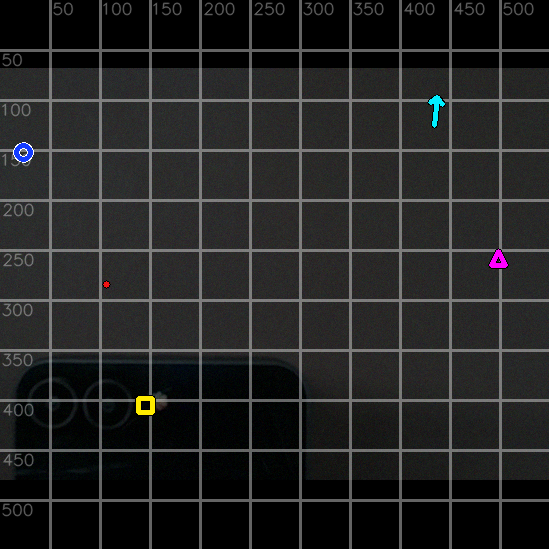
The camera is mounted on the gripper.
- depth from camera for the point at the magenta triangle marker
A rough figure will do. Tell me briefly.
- Maybe 16cm.
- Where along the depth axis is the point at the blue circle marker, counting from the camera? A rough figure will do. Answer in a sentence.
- The camera is 15cm from the point at the blue circle marker.
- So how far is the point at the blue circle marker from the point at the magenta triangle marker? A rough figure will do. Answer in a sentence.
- That's roughly 13cm.
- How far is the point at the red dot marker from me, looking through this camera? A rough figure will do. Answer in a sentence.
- It's 15cm away.
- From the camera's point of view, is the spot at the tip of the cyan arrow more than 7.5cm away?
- yes
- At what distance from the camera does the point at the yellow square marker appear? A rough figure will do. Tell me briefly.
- Roughly 13cm from the viewpoint.
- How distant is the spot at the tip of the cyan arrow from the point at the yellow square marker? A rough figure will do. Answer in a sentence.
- It comes to 11cm.
